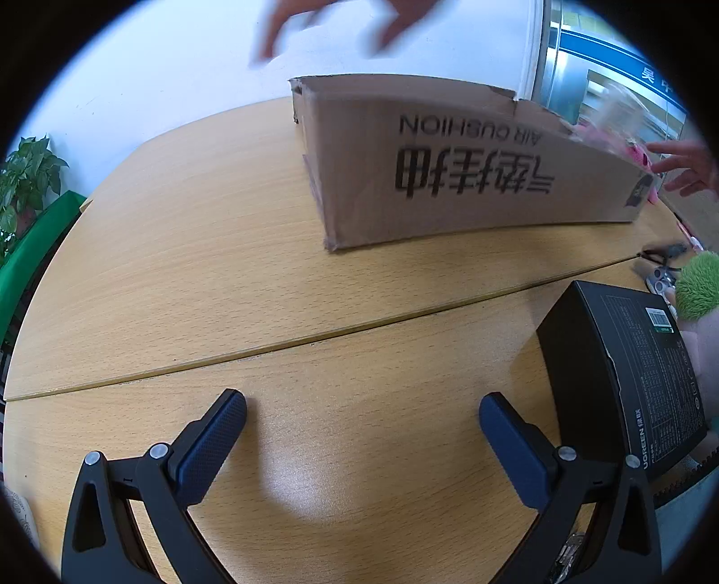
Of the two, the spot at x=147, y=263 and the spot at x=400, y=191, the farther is the spot at x=147, y=263.
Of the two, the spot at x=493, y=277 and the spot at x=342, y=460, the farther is the spot at x=493, y=277.
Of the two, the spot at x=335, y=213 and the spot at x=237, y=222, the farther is the spot at x=237, y=222.
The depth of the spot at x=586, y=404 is 8.5 cm.
